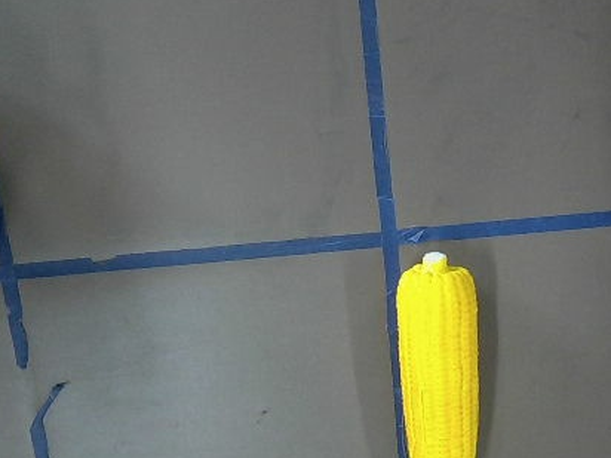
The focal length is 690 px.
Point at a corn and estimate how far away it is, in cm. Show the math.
Position in the image: (436, 298)
Edge pixels: (404, 396), (478, 393)
Apparent size = sqrt((478 - 404)^2 + (396 - 393)^2) = 74 px
Physical size: about 4.6 cm
Depth = focal length * physical size / apparent size = 690 * 4.6 / 74 = 42.9 cm
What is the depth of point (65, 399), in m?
0.456
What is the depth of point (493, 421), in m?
0.469
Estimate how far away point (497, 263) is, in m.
0.448
